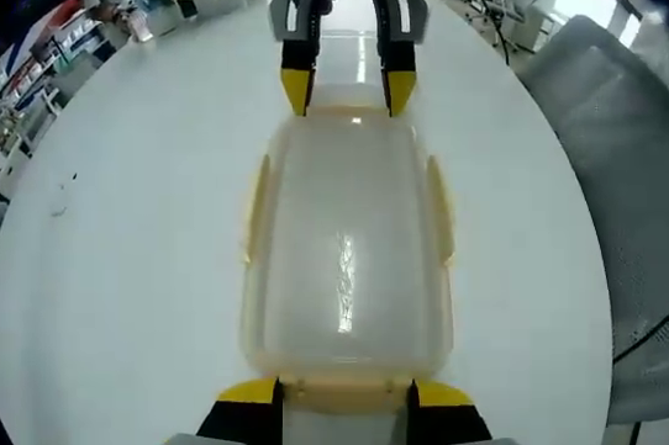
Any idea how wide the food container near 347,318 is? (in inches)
About 4.4 in.
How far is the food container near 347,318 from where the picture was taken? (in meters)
I'd estimate 0.124 m.
